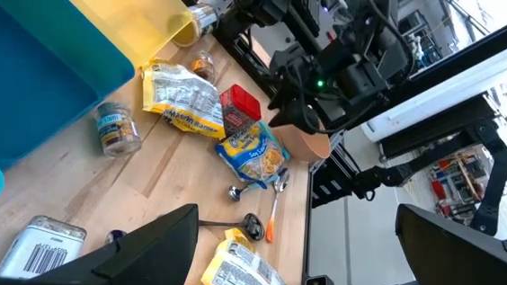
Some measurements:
Is the ramen packet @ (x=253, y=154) farther from the camera or closer to it than the spice jar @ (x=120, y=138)?
farther
For a robot that picked up the spice jar, which way would it carry it to reach the ramen packet, left or right in the frame?
right
Is the spice jar less than 8cm in width? (yes/no)
yes
